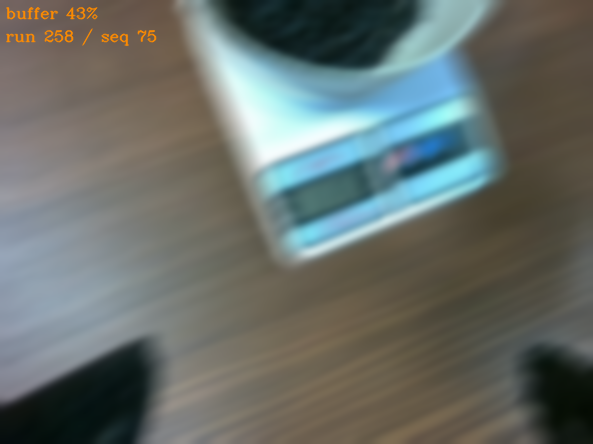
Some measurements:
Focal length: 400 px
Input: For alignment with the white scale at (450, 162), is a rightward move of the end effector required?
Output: Yep.
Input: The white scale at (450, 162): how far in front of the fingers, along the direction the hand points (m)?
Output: 0.185 metres.
